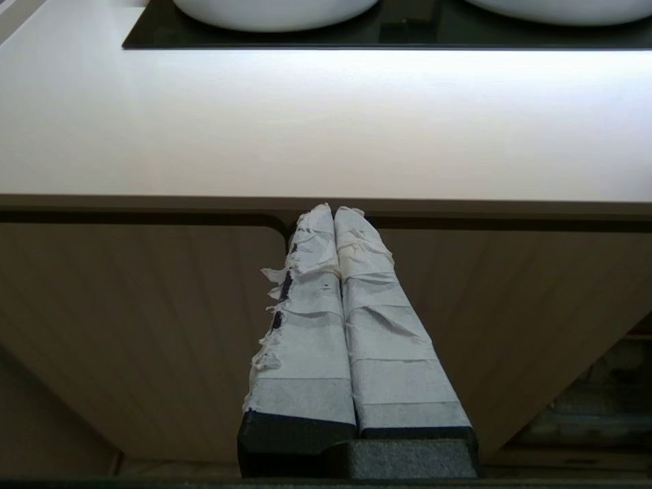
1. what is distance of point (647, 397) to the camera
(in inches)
39in
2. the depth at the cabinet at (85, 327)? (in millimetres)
557mm
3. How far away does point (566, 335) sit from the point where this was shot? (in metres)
0.57m
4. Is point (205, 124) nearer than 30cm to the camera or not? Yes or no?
No
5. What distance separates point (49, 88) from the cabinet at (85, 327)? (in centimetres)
30cm
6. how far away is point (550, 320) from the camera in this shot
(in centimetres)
54cm
